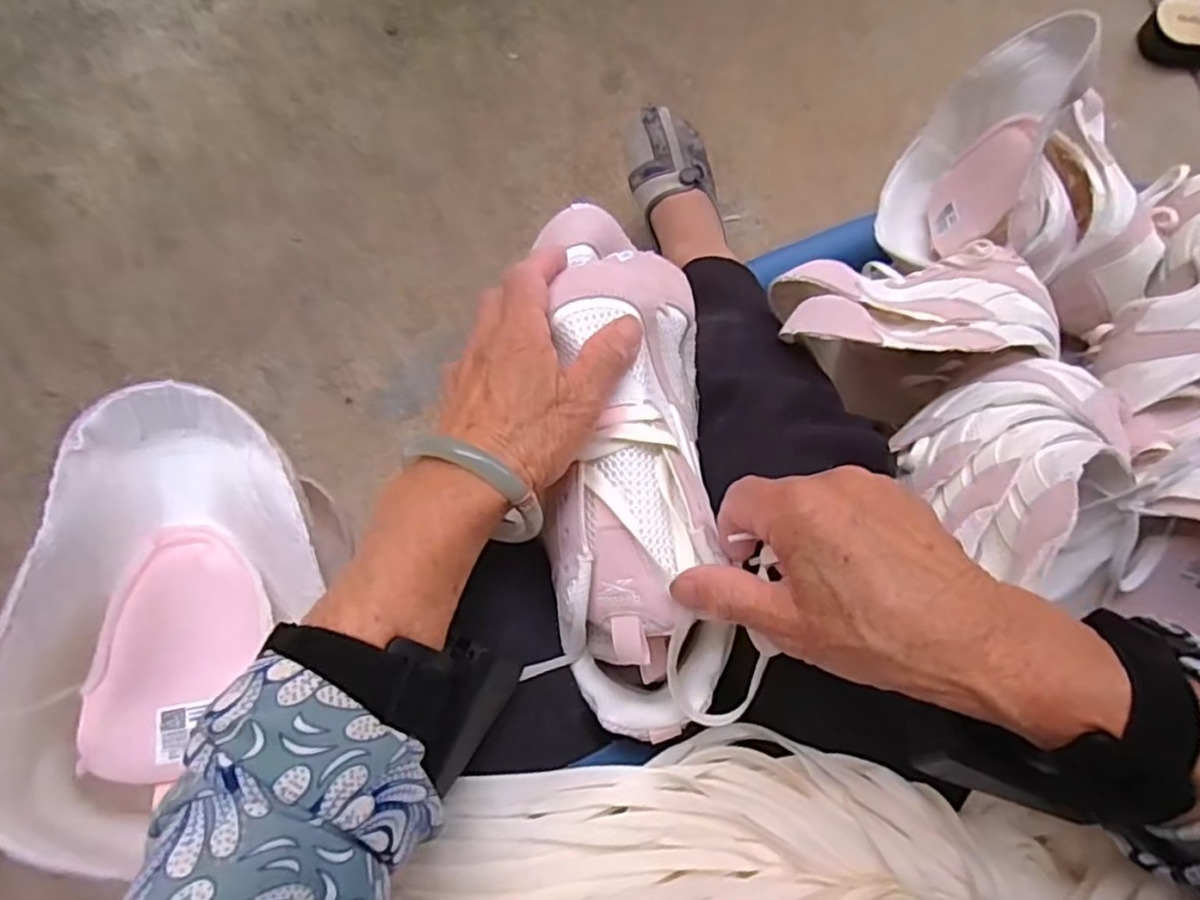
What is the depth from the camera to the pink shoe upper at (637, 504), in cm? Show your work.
Edge pixels: (593, 203), (654, 742)
True size across the view ≈ 28.5 cm
Size in the image = √((654 − 593)² + (742 − 203)²) = 542 px
Focal length ≈ 680 px
Depth = focal length × true size / size in the image = 680 × 28.5 / 542 = 35.8 cm
